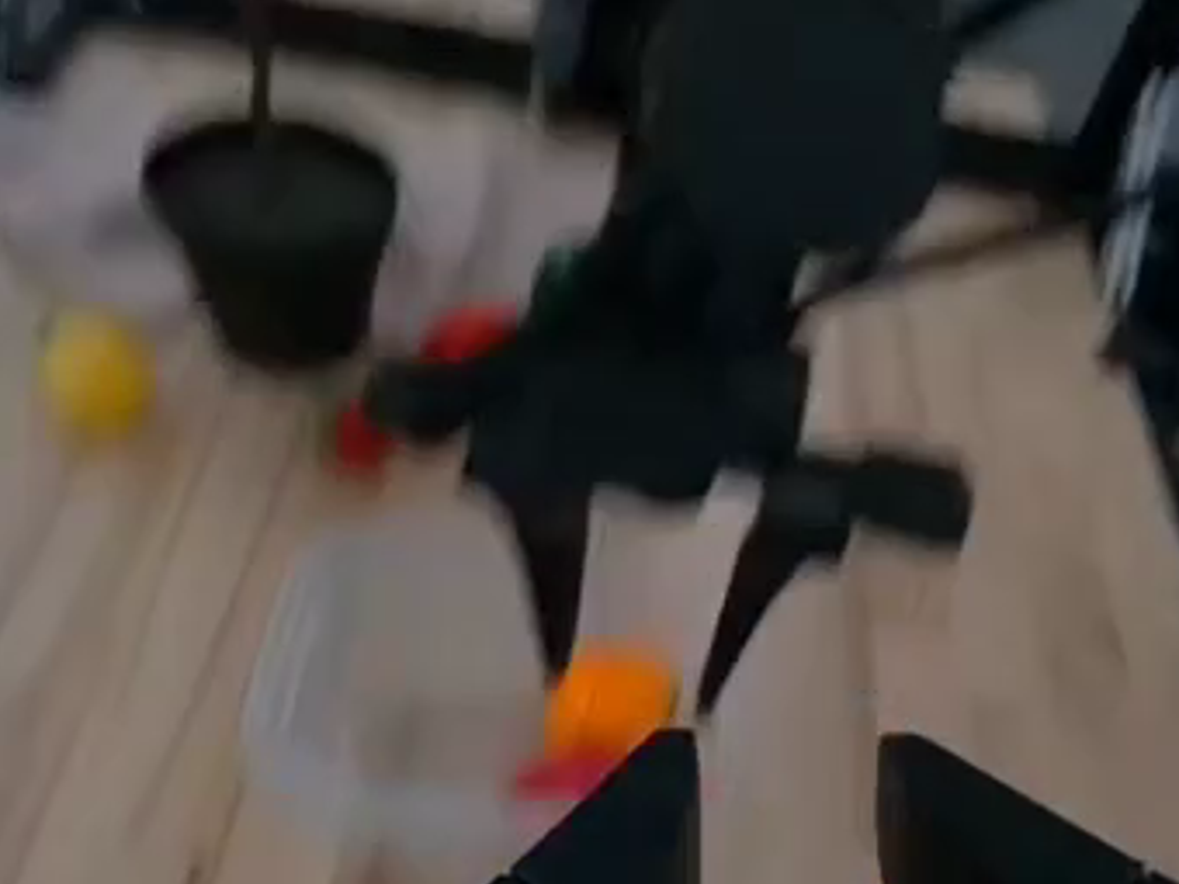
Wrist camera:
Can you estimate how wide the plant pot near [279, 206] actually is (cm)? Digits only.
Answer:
9.2
